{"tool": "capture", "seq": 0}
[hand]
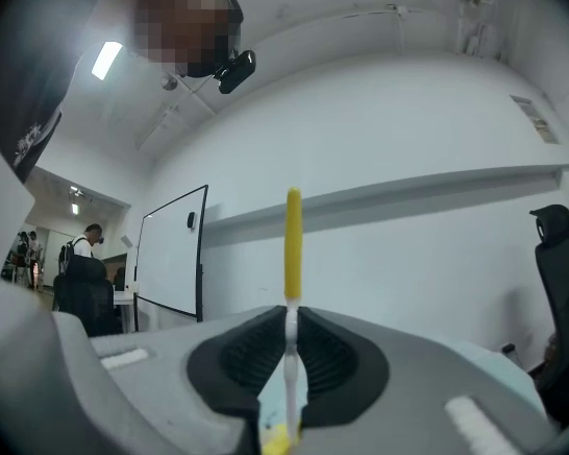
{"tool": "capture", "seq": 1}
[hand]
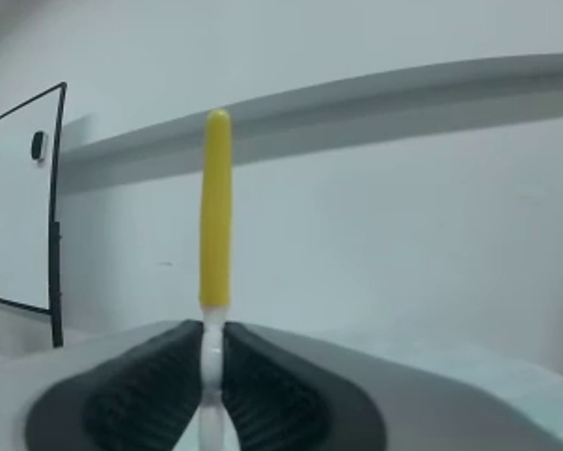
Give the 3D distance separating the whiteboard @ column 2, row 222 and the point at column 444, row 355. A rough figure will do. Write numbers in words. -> One thousand seven hundred forty-seven millimetres
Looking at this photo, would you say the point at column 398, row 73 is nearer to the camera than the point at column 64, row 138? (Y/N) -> Y
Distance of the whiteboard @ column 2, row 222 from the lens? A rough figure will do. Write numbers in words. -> Eight hundred fifty-two millimetres
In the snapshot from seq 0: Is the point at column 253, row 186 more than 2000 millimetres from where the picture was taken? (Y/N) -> N
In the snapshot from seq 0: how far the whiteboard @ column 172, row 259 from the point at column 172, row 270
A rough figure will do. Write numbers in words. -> Eighty-three millimetres
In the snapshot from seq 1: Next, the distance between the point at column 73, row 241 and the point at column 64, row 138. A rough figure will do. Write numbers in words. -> Five hundred two millimetres
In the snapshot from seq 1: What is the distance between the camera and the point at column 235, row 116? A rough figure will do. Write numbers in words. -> Nine hundred thirty-seven millimetres
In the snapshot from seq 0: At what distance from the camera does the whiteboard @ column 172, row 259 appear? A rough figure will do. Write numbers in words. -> One thousand ninety millimetres
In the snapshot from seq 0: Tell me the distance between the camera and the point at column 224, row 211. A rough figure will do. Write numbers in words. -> One thousand one hundred seventy millimetres
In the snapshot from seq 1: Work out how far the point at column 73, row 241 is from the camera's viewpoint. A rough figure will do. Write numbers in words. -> One thousand one hundred twenty-one millimetres
